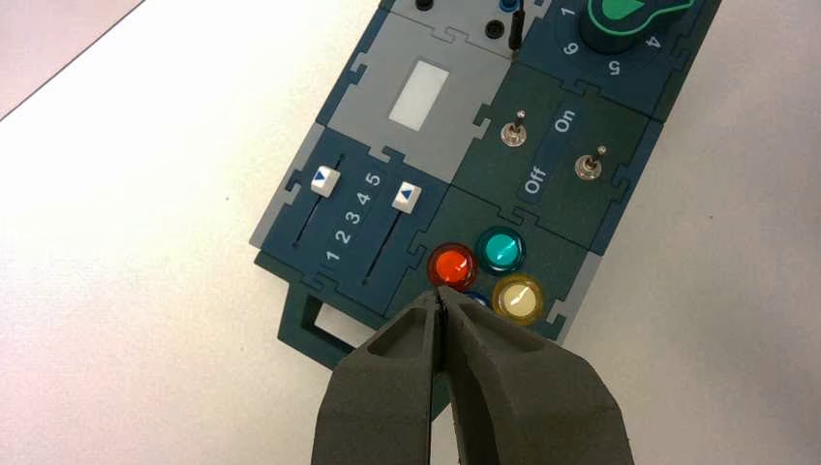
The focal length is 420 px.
Q: Need depth of the coloured button at (501, 250) from the camera. Use inches. Roughly is fine. Write numbers in words.
A: eleven inches
Q: Planning a pinch grasp: is the coloured button at (501, 250) narrower than the 3 inches finger gap?
A: yep
